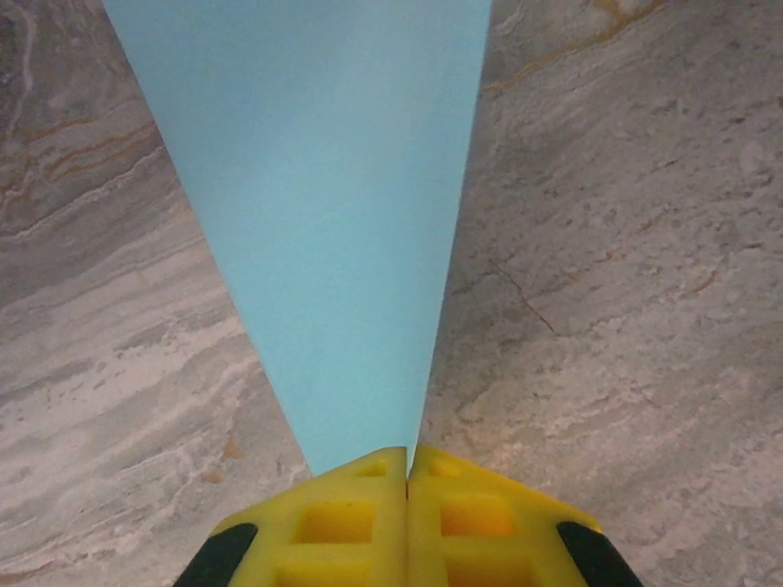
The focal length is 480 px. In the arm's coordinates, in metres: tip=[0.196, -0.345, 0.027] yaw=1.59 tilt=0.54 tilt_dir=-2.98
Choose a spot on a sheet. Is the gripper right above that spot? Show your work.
Sheet: pixel (332, 220)
Where the gripper would land: (408, 460)
Error right in the picture: about -0.016 m
Error up in the picture: about 0.052 m
Picture right, in the arm's axes = (cos(yaw), sin(yaw)) = (cos(1.59), sin(1.59)) = (-0.019, 1.000)
Picture up, in the arm's axes = (-sin(yaw), cos(yaw)) = (-1.000, -0.019)
Move = error right * picture right + error up * picture up = -0.016 * (-0.019, 1.000) + 0.052 * (-1.000, -0.019) = (-0.052, -0.017) m
Goal = tip + move = (0.196, -0.345) + (-0.052, -0.017) = (0.144, -0.362) m
Length of the move = sqrt((-0.052)^2 + (-0.017)^2) = 0.055 m
Lined up (within 0.02 m)? 0.055 >= 0.02, so no
